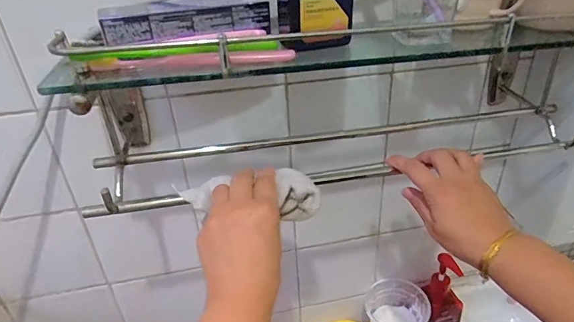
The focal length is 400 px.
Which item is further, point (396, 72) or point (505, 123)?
point (505, 123)

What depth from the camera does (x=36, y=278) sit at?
65.4 cm

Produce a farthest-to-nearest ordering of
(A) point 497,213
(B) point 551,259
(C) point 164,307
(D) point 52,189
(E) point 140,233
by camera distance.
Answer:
(C) point 164,307, (E) point 140,233, (D) point 52,189, (A) point 497,213, (B) point 551,259

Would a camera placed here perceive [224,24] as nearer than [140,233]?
Yes

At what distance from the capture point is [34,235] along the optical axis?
0.611 meters

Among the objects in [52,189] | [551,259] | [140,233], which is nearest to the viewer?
[551,259]

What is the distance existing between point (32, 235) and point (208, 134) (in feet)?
0.979

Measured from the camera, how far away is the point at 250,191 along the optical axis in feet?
1.301

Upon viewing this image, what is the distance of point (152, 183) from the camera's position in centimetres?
59.1

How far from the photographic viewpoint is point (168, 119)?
55.0cm

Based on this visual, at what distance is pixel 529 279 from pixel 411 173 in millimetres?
149

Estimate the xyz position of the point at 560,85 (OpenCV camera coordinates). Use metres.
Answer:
(0.368, -0.102, 0.523)

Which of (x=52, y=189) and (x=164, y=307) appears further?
(x=164, y=307)

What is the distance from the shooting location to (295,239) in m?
0.714

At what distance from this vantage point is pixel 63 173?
56.4 cm

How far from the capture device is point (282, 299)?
78.0cm

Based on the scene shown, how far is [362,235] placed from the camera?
0.740m

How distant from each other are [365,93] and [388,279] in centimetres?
40.6

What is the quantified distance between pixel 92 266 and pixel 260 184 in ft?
1.342

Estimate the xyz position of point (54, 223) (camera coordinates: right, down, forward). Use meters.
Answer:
(-0.337, 0.091, 0.609)

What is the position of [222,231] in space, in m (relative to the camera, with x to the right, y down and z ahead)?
(-0.057, 0.063, 0.366)

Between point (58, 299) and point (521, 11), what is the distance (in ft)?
2.575

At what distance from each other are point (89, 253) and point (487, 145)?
27.18 inches
